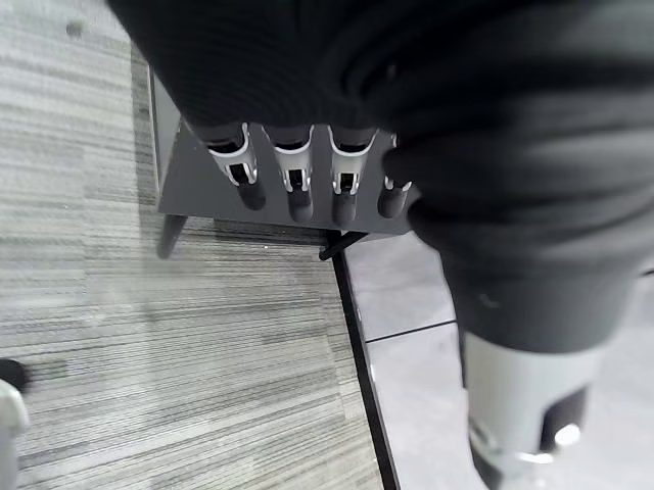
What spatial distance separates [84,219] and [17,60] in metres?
0.325

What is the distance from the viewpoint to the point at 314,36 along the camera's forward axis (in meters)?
0.052

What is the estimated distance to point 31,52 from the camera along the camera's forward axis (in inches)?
23.26

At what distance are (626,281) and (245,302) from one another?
688mm

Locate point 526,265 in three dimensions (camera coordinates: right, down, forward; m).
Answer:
(0.034, 0.000, 0.056)

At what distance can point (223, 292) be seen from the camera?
675 millimetres

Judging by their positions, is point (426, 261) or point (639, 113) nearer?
point (639, 113)

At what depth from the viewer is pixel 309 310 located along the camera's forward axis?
77.7 centimetres

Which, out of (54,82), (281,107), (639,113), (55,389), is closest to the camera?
(639,113)

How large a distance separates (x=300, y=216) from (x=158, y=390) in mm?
537

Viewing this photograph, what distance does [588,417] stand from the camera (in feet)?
1.389

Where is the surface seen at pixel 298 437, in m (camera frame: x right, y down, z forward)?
(-0.073, 0.361, 0.668)

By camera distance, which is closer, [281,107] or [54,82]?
[281,107]

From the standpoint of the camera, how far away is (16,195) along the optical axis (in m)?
0.526

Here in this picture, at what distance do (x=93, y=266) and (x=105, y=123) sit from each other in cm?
29.7

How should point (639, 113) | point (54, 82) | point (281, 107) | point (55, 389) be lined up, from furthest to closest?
point (54, 82), point (55, 389), point (281, 107), point (639, 113)

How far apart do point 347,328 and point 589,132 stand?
0.801 meters

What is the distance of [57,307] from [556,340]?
666 mm

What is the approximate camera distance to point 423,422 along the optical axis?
63.8 centimetres

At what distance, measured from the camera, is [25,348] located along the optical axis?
478mm

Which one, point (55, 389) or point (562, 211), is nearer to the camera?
point (562, 211)

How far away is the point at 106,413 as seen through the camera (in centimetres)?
51.1

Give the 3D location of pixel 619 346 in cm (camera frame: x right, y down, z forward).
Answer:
(35.3, 10.2, 39.7)
